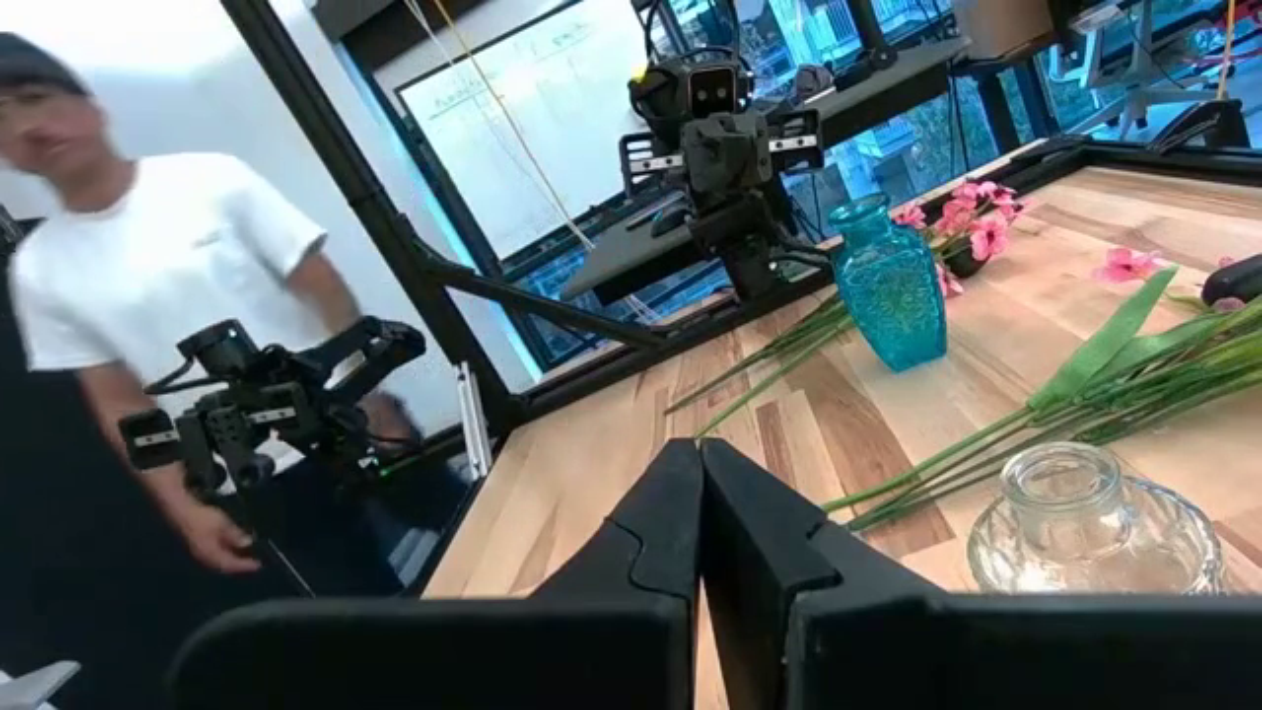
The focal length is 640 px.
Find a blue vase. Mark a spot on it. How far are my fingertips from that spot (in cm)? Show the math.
Where the fingertips would meet: pixel (706, 466), depth ≈ 10.9 cm
Blue vase: pixel (882, 263), depth ≈ 44.6 cm
Forward = object depth − fingertip depth = 44.6 − 10.9 = 33.7 cm
Right of the fingertips ≈ 15.5 cm
Down from the fingertips ≈ -8.4 cm
Distance = √(forward² + right² + down²) = √(33.7² + 15.5² + (-8.4)²) = 38.0 cm
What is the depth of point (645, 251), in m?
1.16
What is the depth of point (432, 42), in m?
3.36
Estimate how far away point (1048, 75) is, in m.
2.97
